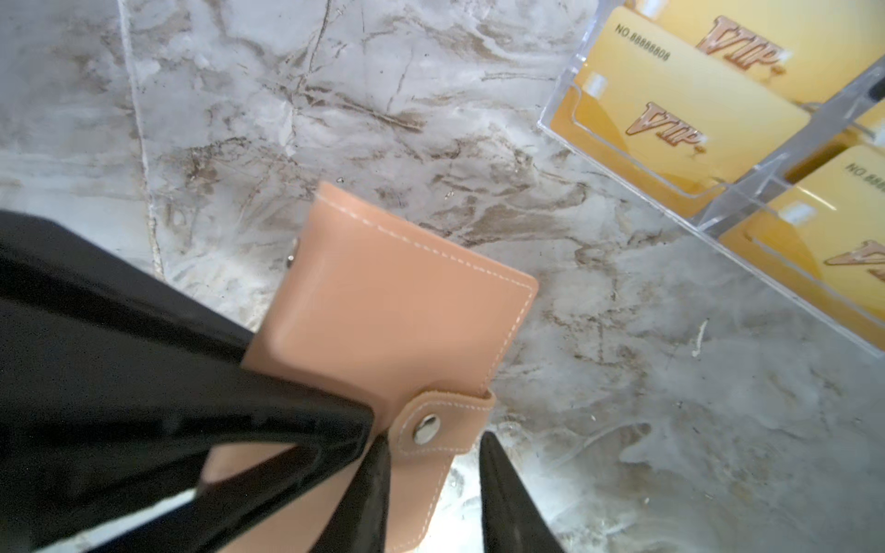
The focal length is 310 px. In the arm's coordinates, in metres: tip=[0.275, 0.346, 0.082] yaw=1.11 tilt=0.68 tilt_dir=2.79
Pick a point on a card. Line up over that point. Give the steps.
Card: at (800, 44)
Going straight down, the gripper lands at: (438, 450)
Gap right in the picture: about 0.134 m
Gap up in the picture: about 0.132 m
Picture right, in the arm's axes = (cos(yaw), sin(yaw)) = (cos(1.11), sin(1.11)) = (0.445, 0.896)
Picture up, in the arm's axes = (-sin(yaw), cos(yaw)) = (-0.896, 0.445)
Move = gap right * picture right + gap up * picture up = 0.134 * (0.445, 0.896) + 0.132 * (-0.896, 0.445) = (-0.059, 0.179) m
Target = tip + move = (0.275, 0.346) + (-0.059, 0.179) = (0.216, 0.525) m
Distance to move = sqrt((-0.059)^2 + 0.179^2) = 0.188 m
Lined up to begin with (within 0.02 m)? 0.188 >= 0.02, so no
